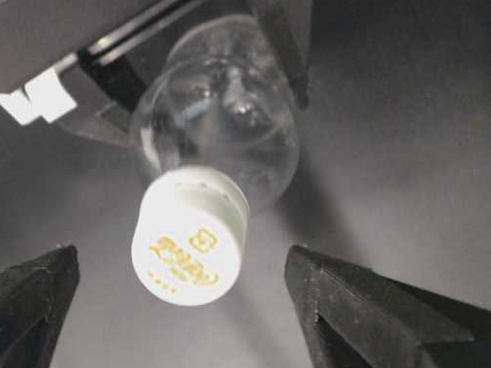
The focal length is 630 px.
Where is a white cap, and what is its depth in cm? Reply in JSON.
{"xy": [187, 246], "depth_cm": 17.4}
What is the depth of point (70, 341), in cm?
46.7
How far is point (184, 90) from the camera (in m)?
0.23
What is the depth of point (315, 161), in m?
0.37
